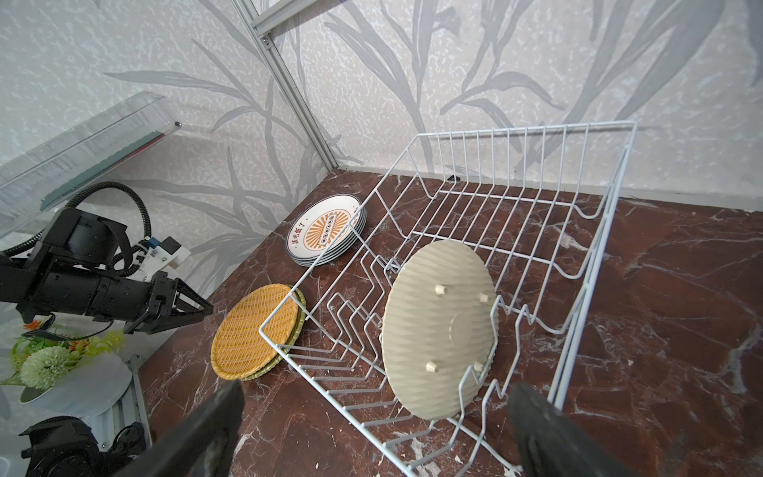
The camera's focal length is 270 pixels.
the pale textured plate at <435, 326> lateral offset from jaws (cm; count right as positive)	6.1
forward reach from fingertips to the pale textured plate at <435, 326> (cm)	14.3
